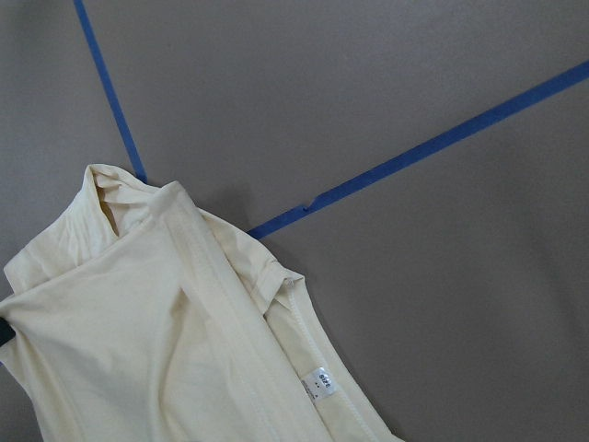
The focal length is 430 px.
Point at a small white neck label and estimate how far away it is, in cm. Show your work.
Position in the image: (319, 386)
Opposite edges: (306, 391), (330, 377)
Apparent size = √((330 - 306)² + (391 - 377)²) = 28 px
Real size ≈ 2.1 cm
Depth = focal length · real size / apparent size = 430 · 2.1 / 28 = 32.2 cm
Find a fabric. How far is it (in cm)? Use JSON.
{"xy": [162, 327], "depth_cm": 35.5}
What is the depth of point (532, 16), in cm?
27.4
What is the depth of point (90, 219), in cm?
39.7
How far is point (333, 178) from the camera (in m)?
0.31
